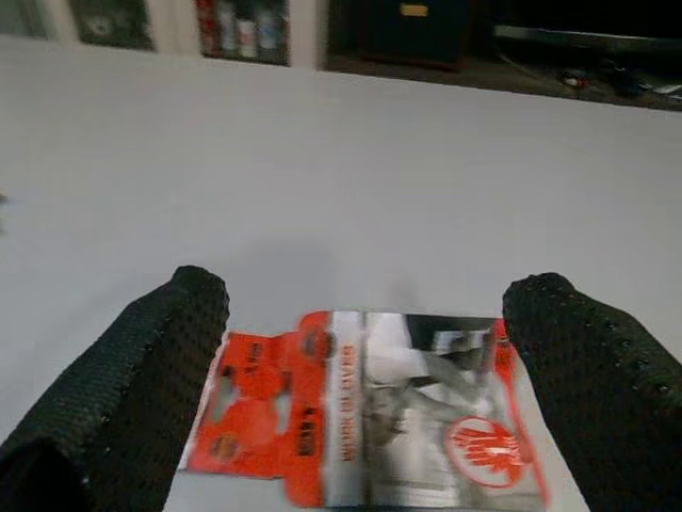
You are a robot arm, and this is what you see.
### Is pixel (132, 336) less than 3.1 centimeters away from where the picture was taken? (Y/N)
N

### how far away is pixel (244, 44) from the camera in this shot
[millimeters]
1025 millimeters

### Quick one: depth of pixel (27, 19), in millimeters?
1061 millimeters

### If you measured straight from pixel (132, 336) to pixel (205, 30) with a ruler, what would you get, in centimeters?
113 centimeters

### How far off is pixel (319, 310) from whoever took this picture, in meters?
0.18 meters

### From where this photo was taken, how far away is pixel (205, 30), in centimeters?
102 centimeters

